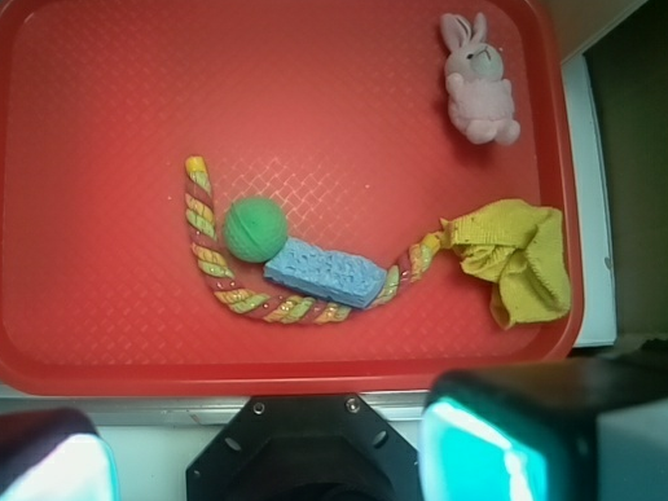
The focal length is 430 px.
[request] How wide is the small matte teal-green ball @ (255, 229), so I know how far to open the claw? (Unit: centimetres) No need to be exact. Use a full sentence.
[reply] The small matte teal-green ball @ (255, 229) is roughly 4 cm across.
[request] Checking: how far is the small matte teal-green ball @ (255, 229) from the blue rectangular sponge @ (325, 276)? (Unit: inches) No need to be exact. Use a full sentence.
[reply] distance from the small matte teal-green ball @ (255, 229) to the blue rectangular sponge @ (325, 276) is roughly 2 in
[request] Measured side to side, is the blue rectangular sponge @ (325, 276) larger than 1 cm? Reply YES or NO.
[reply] YES
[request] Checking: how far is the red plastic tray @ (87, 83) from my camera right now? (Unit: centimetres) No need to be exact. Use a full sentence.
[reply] Relative to the camera, the red plastic tray @ (87, 83) sits at a depth of 29 cm.
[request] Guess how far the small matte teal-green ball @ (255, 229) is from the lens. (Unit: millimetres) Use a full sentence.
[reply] The distance between the lens and the small matte teal-green ball @ (255, 229) is 261 mm.
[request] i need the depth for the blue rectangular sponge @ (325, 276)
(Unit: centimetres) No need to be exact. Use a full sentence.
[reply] The distance from the camera to the blue rectangular sponge @ (325, 276) is 26 cm.
